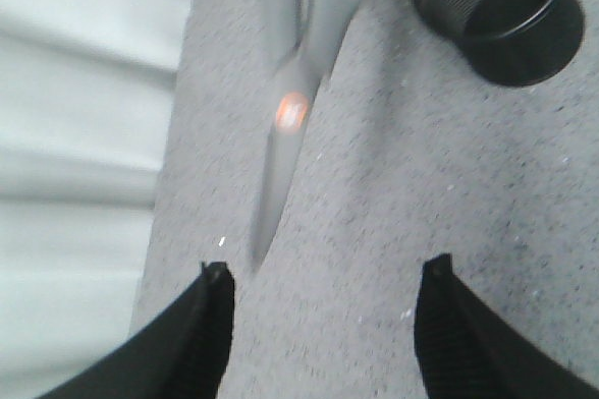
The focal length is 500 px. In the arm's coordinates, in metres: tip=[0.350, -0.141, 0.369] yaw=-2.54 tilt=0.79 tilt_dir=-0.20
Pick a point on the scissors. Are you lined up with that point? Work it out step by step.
Scissors: pixel (304, 52)
Spot straight below the gripper: (542, 275)
Gap right in the image ≈ -0.043 m
Gap up in the image ≈ 0.085 m
Image right, in the arm's axes = (cos(yaw), sin(yaw)) = (cos(-2.54), sin(-2.54)) = (-0.824, -0.566)
Image up, in the arm's axes = (-sin(yaw), cos(yaw)) = (0.566, -0.824)
Move = gap right * image right + gap up * image up = -0.043 * (-0.824, -0.566) + 0.085 * (0.566, -0.824) = (0.084, -0.046) m
Goal = tip + move = (0.350, -0.141) + (0.084, -0.046) = (0.434, -0.187) m
Length of the move = sqrt(0.084^2 + (-0.046)^2) = 0.096 m
Lined up (within 0.02 m)? 0.096 >= 0.02, so no
